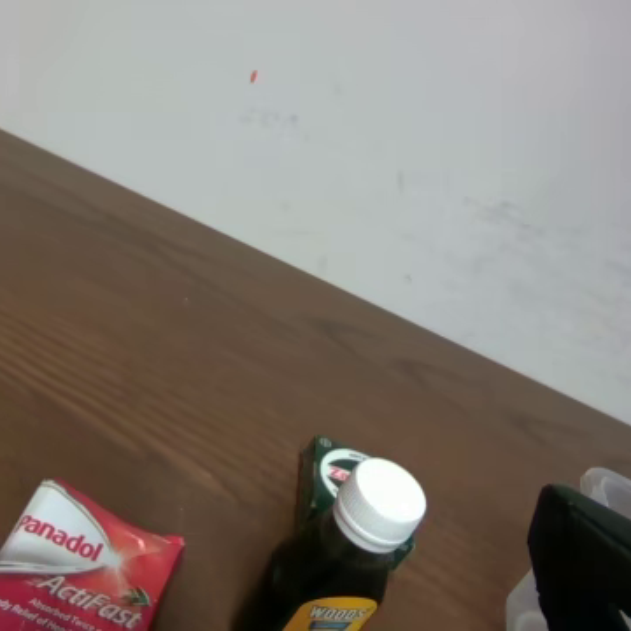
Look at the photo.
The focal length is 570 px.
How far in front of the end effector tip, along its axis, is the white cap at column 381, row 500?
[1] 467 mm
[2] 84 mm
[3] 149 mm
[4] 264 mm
2

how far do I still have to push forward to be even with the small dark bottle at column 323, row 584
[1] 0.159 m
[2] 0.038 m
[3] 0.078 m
3

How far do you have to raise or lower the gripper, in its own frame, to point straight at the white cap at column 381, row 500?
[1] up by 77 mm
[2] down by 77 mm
2

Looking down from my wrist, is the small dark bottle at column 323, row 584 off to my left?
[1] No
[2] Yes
1

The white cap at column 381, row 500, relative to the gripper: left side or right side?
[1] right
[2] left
1

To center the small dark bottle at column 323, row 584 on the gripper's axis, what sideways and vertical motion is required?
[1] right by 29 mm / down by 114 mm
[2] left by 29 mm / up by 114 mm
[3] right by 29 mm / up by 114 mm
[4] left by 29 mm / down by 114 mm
1

